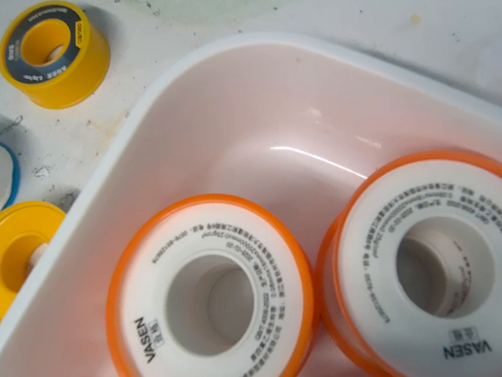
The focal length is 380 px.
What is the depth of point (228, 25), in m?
0.222
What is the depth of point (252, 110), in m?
0.171
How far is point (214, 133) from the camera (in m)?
0.172
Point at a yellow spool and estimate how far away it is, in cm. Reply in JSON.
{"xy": [53, 56], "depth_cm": 22.2}
